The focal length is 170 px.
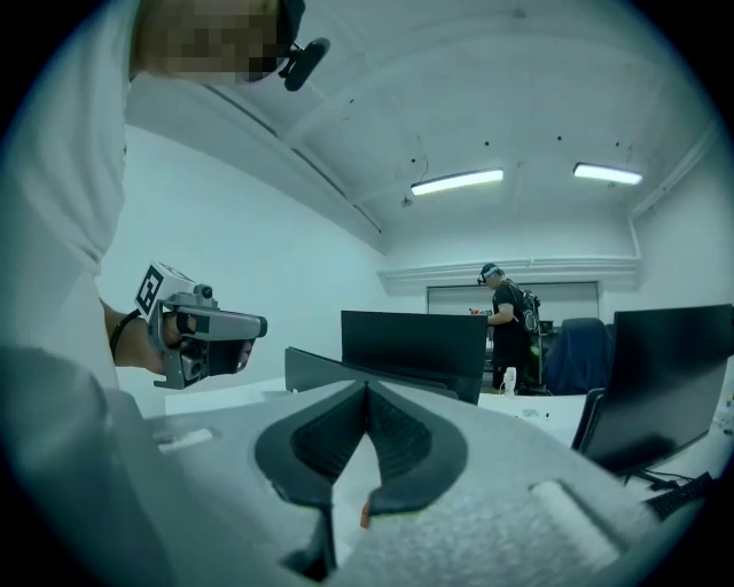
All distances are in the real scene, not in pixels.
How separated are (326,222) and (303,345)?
5.702 feet

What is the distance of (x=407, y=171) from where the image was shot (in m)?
2.43

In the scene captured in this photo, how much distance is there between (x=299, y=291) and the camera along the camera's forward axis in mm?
1933

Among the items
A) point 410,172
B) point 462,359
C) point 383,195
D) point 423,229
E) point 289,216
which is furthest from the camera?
point 423,229

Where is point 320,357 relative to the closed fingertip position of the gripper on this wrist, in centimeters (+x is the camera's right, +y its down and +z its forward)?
(-20.3, 22.9, 61.2)

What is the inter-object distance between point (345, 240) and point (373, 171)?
4.078ft

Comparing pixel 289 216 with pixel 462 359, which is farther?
pixel 289 216

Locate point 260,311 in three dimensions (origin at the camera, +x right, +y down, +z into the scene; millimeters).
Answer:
(-1036, 178, 1508)

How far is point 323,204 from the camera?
2447 mm

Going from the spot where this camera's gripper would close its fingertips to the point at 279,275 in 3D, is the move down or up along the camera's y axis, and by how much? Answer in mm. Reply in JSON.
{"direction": "up", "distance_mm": 235}

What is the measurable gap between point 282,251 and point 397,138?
211.0 cm

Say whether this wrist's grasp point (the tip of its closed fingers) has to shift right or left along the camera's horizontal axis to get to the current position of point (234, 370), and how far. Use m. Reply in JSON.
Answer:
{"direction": "left", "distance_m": 0.178}

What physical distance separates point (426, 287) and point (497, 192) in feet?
7.61

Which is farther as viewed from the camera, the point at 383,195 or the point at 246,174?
the point at 383,195

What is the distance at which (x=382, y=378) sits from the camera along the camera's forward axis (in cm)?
53.6

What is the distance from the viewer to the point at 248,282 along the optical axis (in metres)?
1.42

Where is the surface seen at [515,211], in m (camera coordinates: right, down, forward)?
(2.806, -1.556, 2.540)

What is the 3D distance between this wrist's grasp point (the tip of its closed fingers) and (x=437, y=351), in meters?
0.60

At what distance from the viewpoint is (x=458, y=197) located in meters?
2.82

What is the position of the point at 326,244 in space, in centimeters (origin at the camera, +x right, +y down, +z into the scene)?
(-60.2, -68.5, 238.0)

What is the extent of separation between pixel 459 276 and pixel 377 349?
9.396 feet

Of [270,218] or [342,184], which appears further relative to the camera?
[342,184]

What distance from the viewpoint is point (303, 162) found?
197.8 cm

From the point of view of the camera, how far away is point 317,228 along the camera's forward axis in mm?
2254

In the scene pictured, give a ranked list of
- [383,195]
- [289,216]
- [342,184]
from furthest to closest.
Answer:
1. [383,195]
2. [342,184]
3. [289,216]

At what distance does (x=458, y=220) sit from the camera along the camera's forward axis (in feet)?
10.41

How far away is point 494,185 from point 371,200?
2.32m
